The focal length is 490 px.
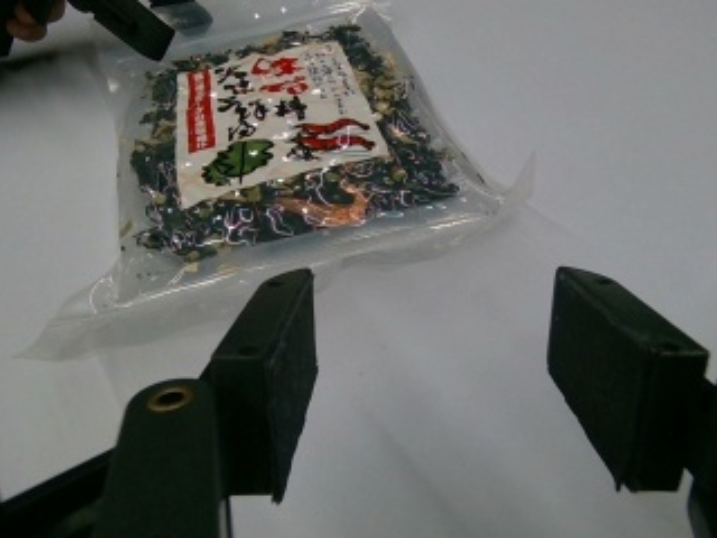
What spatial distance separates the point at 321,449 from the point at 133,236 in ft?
0.413

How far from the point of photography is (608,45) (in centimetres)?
29.2

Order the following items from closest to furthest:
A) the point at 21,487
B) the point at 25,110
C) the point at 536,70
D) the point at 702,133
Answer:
the point at 21,487
the point at 702,133
the point at 536,70
the point at 25,110

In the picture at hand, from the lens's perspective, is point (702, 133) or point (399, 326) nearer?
point (399, 326)

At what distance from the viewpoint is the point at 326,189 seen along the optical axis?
217 mm

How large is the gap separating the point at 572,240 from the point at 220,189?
157mm

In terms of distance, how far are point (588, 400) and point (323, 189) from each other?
0.512 feet

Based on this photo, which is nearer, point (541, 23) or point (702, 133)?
point (702, 133)

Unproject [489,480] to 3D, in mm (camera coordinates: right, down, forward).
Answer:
(40, 65, 146)

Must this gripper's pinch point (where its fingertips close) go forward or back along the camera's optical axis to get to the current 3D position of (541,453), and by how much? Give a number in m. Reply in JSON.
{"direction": "forward", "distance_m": 0.037}

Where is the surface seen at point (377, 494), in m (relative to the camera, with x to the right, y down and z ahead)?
(0.006, 0.069, 0.149)

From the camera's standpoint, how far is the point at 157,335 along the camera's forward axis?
20.0 centimetres

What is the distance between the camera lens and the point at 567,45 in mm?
298

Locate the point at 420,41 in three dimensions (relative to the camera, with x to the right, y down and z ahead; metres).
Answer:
(0.042, -0.152, 0.323)

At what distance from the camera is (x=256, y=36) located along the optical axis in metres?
0.321

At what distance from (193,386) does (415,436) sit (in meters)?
0.105

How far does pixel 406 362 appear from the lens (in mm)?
176

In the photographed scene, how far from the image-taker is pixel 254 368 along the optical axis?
7.1cm

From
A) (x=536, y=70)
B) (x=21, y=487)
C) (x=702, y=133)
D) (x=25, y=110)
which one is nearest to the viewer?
(x=21, y=487)

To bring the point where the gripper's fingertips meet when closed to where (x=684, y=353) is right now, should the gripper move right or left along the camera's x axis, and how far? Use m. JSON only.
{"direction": "right", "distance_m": 0.030}

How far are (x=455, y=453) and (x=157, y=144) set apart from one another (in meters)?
0.204

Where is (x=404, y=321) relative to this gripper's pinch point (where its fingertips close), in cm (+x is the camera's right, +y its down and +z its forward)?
(0.2, 1.2, 7.6)

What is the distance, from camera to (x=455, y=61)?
0.302 meters

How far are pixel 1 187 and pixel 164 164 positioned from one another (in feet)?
0.349

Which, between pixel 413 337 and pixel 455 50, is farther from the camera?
pixel 455 50

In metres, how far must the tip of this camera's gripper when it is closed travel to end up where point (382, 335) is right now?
0.076

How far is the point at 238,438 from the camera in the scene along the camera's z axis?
0.240 feet
